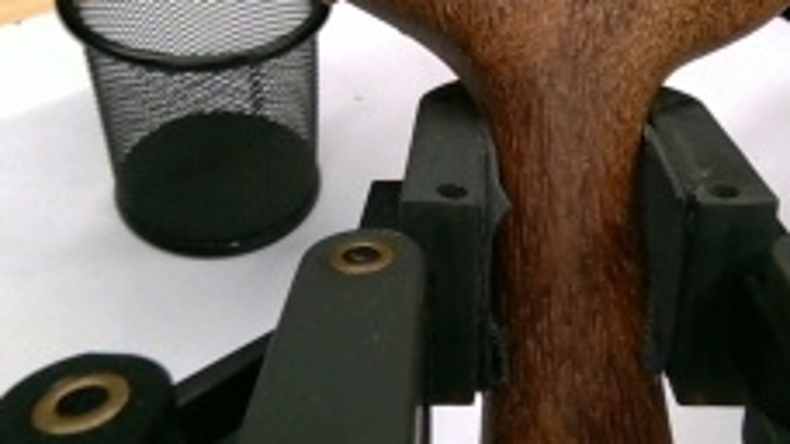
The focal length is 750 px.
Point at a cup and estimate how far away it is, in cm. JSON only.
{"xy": [185, 8], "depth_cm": 28.8}
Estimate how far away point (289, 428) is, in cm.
5.2
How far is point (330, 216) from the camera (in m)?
0.322
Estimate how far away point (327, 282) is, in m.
0.068
